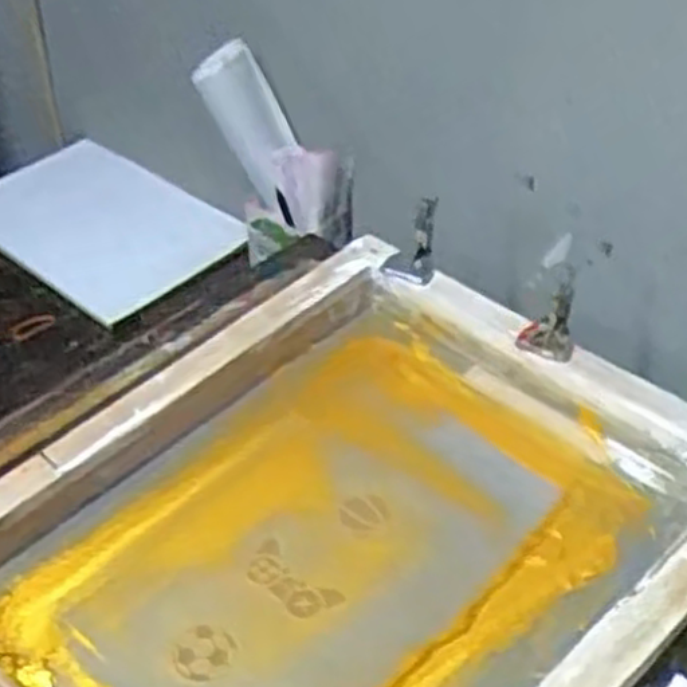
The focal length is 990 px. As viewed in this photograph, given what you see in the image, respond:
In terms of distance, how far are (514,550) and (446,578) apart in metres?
0.050

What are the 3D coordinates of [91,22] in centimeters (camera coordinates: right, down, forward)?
(-26.5, -33.5, 106.1)

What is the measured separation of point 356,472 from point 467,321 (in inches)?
6.25

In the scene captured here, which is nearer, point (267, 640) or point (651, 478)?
point (267, 640)

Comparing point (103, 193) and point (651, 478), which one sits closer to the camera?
point (651, 478)

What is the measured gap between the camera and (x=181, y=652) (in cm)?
55.4

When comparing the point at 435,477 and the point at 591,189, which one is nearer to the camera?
the point at 435,477

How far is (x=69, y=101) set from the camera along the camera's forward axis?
1.217m

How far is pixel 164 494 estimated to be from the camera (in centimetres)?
64.6

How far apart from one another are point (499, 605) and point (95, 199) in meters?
0.805

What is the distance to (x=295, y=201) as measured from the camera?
96.5cm

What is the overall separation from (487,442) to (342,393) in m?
0.106

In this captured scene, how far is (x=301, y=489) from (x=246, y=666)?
0.126 m

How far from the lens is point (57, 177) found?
1222mm

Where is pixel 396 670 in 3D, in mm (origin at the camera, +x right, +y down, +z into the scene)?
(30, 185, 548)

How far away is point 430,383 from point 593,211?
20.7 cm

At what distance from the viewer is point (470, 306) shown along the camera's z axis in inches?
29.35

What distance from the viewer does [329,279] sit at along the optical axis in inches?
29.61

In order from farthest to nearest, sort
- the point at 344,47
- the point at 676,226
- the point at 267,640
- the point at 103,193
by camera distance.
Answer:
the point at 103,193
the point at 344,47
the point at 676,226
the point at 267,640

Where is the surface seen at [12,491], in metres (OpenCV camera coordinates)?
(-0.207, 0.092, 0.600)

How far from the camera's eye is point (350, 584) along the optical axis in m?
0.591

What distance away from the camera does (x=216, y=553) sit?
60.0cm

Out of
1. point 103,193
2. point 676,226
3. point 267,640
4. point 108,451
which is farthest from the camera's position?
point 103,193
